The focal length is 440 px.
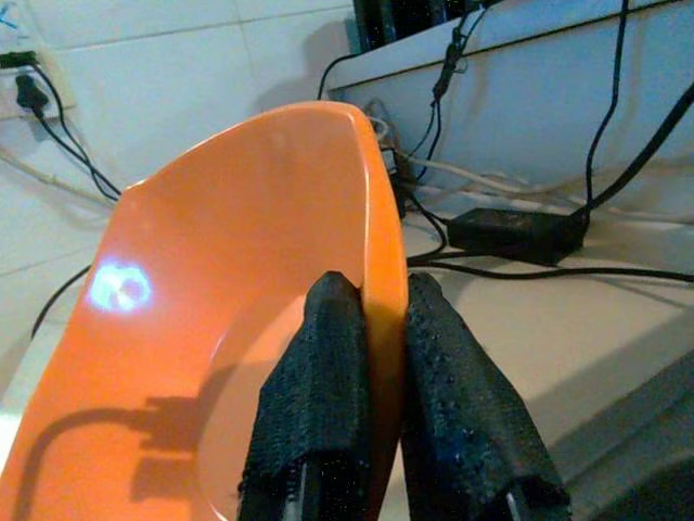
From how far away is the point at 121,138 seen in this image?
2.108 ft

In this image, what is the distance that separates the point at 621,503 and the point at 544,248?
0.797ft

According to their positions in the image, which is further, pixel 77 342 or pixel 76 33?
pixel 76 33

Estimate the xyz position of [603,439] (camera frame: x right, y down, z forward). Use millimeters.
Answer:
(137, 94, 225)

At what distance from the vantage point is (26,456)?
0.610 feet

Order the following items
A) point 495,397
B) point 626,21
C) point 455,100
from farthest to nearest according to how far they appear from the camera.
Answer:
1. point 455,100
2. point 626,21
3. point 495,397

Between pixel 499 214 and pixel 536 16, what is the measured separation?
188 mm

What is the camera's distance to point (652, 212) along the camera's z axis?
348mm

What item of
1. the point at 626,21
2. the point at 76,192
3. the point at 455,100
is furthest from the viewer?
the point at 76,192

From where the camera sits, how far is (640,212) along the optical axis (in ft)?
1.170

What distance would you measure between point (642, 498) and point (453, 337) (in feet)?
0.668

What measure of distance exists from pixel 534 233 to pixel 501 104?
14.3cm

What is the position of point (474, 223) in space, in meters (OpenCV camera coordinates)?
(0.140, -0.039, 0.461)

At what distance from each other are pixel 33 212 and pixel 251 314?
0.566 metres

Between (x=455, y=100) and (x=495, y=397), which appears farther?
(x=455, y=100)

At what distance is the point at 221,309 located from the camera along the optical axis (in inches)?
8.72

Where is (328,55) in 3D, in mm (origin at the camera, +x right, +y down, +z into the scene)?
(-27, -359, 758)

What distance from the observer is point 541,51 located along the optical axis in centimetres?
38.0

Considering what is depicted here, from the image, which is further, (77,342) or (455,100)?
(455,100)

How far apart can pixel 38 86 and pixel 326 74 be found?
1.367ft

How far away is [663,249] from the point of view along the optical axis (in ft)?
1.121

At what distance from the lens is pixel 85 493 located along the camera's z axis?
0.183 m

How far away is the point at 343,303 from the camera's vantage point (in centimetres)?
7.6
